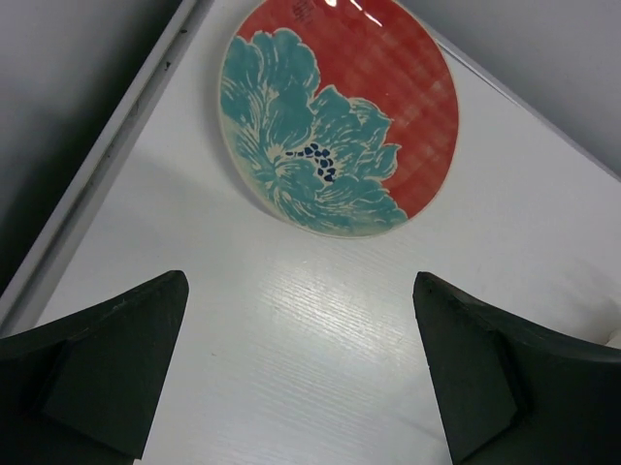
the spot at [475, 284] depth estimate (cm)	38.1
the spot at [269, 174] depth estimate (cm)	30.1
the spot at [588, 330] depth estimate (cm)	42.5
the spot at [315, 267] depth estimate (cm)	33.3
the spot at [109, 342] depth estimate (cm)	9.4
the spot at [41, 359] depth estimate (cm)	7.1
